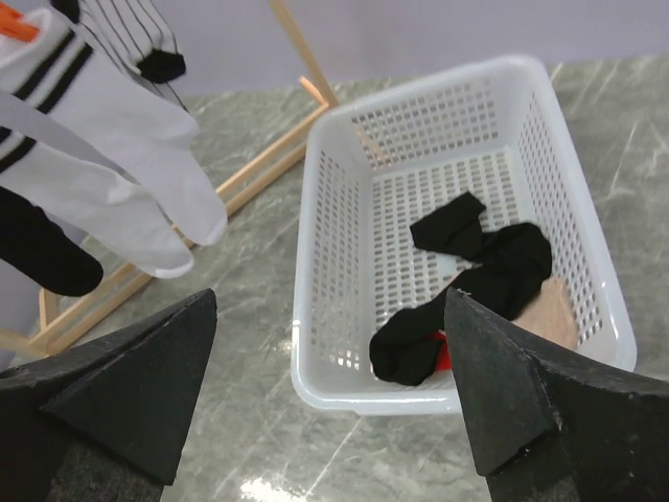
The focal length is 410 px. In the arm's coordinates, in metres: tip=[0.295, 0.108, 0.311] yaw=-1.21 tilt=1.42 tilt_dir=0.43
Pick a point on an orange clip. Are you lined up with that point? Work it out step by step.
Orange clip: pixel (19, 33)
Going straight down, the gripper lands at: (443, 397)
Error right in the image ~ -0.245 m
Error up in the image ~ 0.240 m
Image right, in the arm's axes = (cos(yaw), sin(yaw)) = (cos(-1.21), sin(-1.21)) = (0.353, -0.936)
Image up, in the arm's axes = (-sin(yaw), cos(yaw)) = (0.936, 0.353)
Move = error right * image right + error up * image up = -0.245 * (0.353, -0.936) + 0.240 * (0.936, 0.353) = (0.138, 0.314) m
Target = tip + move = (0.295, 0.108) + (0.138, 0.314) = (0.433, 0.422) m
Distance to move = sqrt(0.138**2 + 0.314**2) = 0.343 m
Lined up (within 0.02 m)? 0.343 >= 0.02, so no
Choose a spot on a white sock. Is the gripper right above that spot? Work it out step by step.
White sock: pixel (54, 72)
Going straight down, the gripper lands at: (443, 397)
Error right in the image ~ -0.251 m
Error up in the image ~ 0.237 m
Image right, in the arm's axes = (cos(yaw), sin(yaw)) = (cos(-1.21), sin(-1.21)) = (0.353, -0.936)
Image up, in the arm's axes = (-sin(yaw), cos(yaw)) = (0.936, 0.353)
Move = error right * image right + error up * image up = -0.251 * (0.353, -0.936) + 0.237 * (0.936, 0.353) = (0.133, 0.319) m
Target = tip + move = (0.295, 0.108) + (0.133, 0.319) = (0.428, 0.427) m
Distance to move = sqrt(0.133**2 + 0.319**2) = 0.346 m
Lined up (within 0.02 m)? 0.346 >= 0.02, so no
